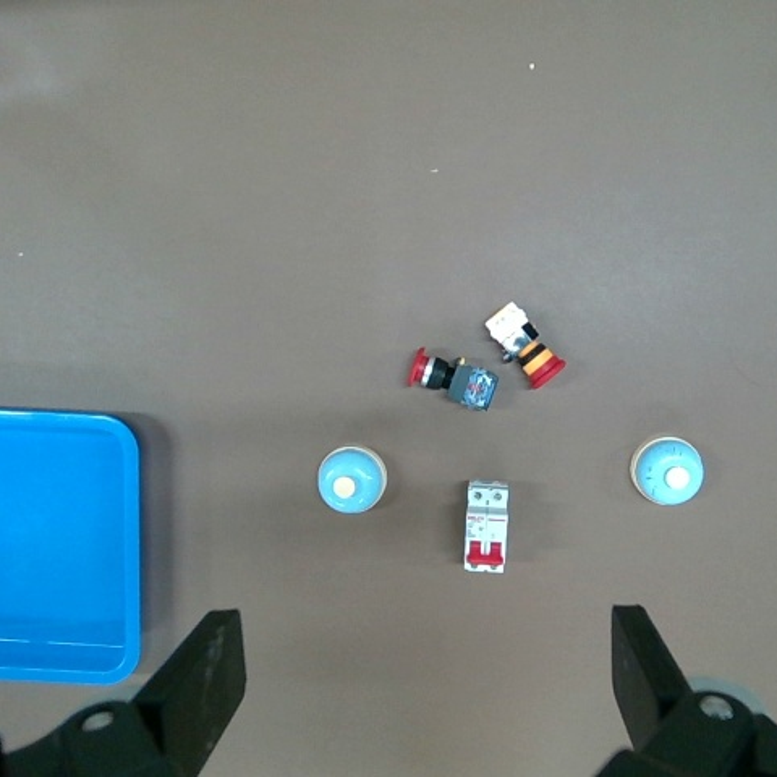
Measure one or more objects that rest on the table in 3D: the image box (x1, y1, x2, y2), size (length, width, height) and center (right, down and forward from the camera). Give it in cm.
blue round button: [630, 437, 704, 507], [5.7, 5.5, 4.4], [24.9, 7.4, 54.2] cm
white circuit breaker: [465, 481, 508, 573], [7.6, 3.5, 6.7], [8.8, 12.2, 56.1] cm
blue round button: [317, 445, 387, 513], [5.7, 5.6, 4.5], [-2.9, 8.3, 58.8] cm

